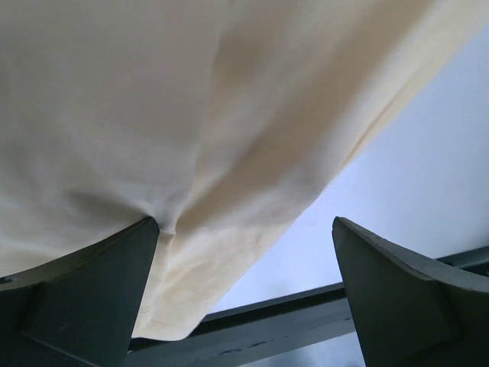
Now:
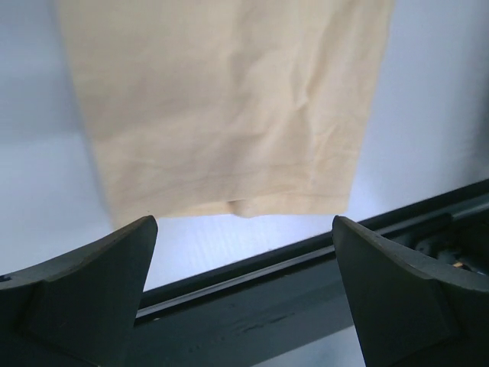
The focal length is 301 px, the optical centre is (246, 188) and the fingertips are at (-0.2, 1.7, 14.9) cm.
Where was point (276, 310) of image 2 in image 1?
[258, 336]
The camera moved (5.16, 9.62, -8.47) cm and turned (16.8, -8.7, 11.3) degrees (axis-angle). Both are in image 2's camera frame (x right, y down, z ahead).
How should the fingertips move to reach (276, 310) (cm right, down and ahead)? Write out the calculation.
In image 1: (258, 336)
Lens distortion: small
With the camera's turn undone = (258, 336) rotated by (-16.8, 8.7, -11.3) degrees = (359, 463)
Parallax in y = 463 - 310 = 153 px
Pixels from centre = 463 - 188 = 275 px
Depth = (focal length * move down - pixels from centre * move ahead) / parallax = (301 * 9.62 - 275 * (-8.47)) / 153 = (2895.62 - (-2329.25)) / 153 = 5224.87 / 153 = 34.1 cm
Right of the camera = (x - centre x) * depth / focal length = (276 - 246) * 34.1 / 301 = 3.4 cm
Down from the camera = (y - centre y) * depth / focal length = (310 - 188) * 34.1 / 301 = 13.8 cm
Offset = (right, down, depth) - fingertips = (3.4, 13.8, 34.1) - (-0.2, 1.7, 14.9) = (3.6, 12.1, 19.2) cm
Between the fingers? no
